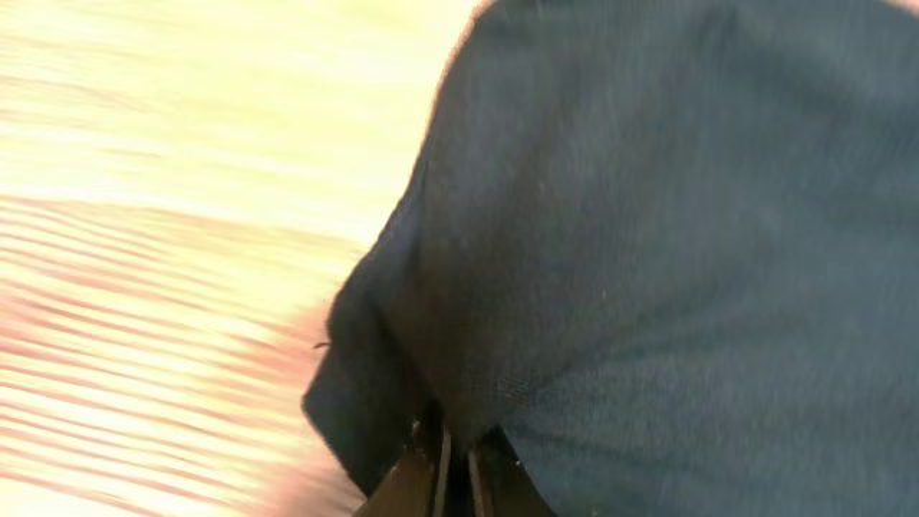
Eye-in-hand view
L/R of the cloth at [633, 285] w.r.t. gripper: right
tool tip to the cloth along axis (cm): 5.5
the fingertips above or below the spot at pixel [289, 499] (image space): above
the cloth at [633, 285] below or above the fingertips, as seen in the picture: above
